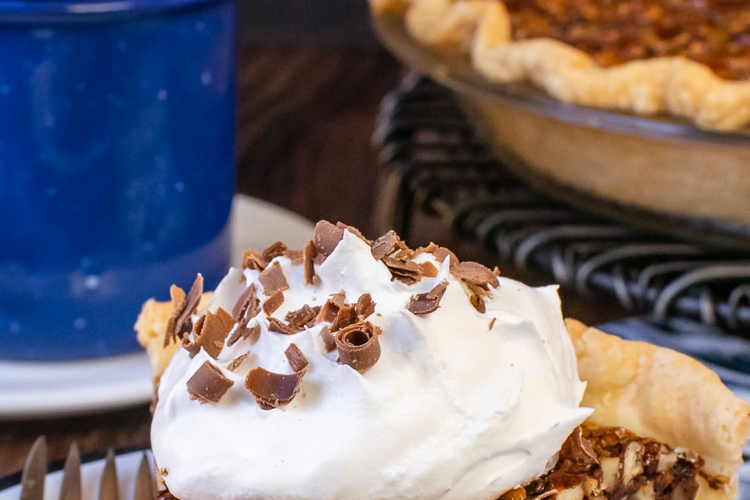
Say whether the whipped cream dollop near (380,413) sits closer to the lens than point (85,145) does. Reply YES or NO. YES
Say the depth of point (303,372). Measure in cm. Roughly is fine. Somewhere near 35 centimeters.
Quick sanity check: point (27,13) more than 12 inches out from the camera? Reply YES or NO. YES
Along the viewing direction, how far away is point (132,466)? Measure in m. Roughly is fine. Maybe 0.42 meters.
